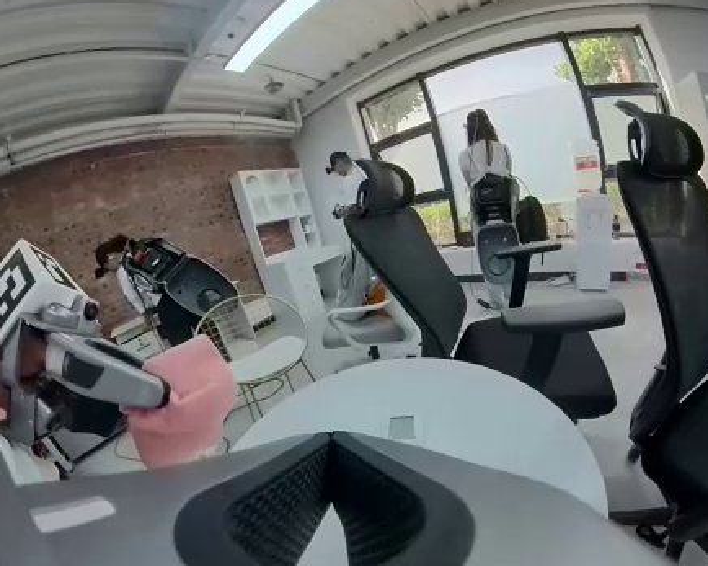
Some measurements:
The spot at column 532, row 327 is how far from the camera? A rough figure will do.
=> 0.4m
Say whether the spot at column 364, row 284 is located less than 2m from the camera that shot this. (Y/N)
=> Y
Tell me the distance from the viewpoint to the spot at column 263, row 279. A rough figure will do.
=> 3.2m
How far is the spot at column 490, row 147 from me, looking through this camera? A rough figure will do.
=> 1.6m
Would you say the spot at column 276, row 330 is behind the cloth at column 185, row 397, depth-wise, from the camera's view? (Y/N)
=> Y
